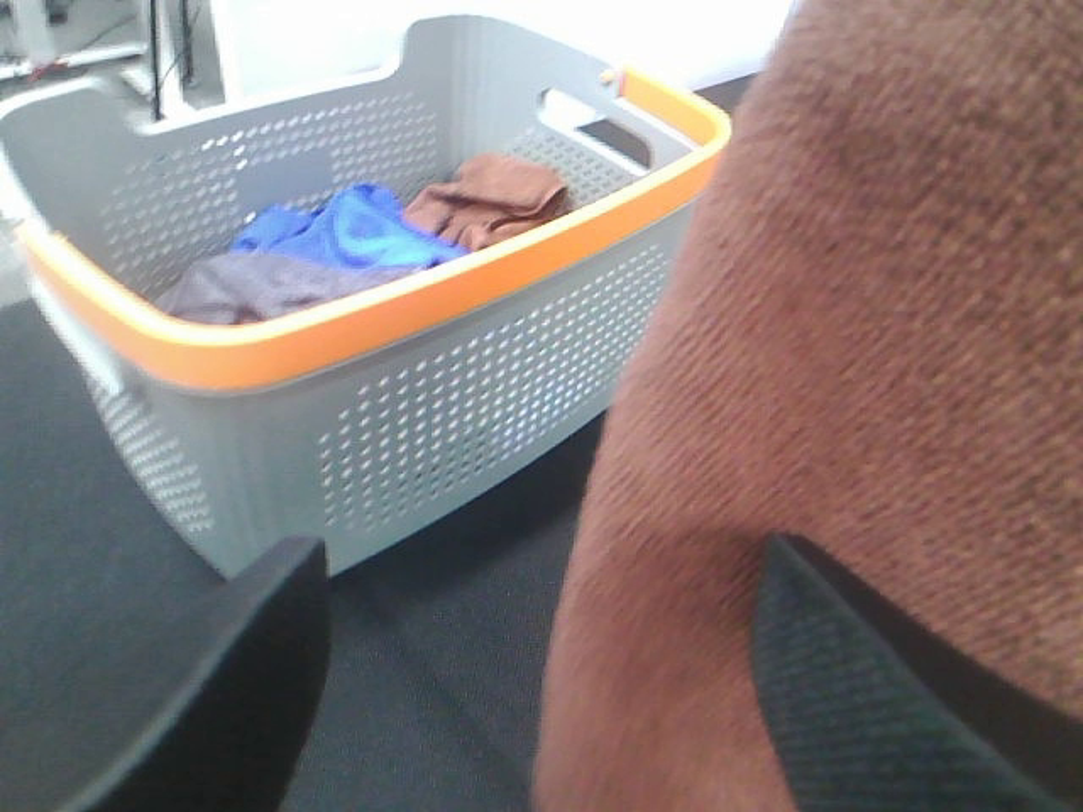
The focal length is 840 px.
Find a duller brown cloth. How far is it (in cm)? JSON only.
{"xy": [493, 193], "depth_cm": 61.7}
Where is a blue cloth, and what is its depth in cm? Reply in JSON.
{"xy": [340, 229], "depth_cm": 57.0}
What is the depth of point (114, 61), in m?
2.15
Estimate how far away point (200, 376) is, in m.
0.32
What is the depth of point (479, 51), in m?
0.61
